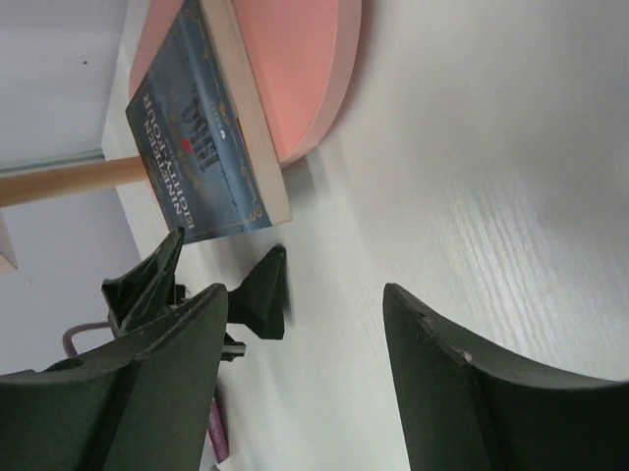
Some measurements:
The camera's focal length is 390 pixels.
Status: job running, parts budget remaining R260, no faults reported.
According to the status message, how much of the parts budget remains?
R260
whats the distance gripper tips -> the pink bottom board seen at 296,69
about 4.7 inches
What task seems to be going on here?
Handling a book at a table
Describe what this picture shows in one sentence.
A tilted view of a pale tabletop shows a dark blue book with a cream-coloured edge against a pink rounded object, with a wooden rod, some black hardware and two dark gripper fingers nearby.
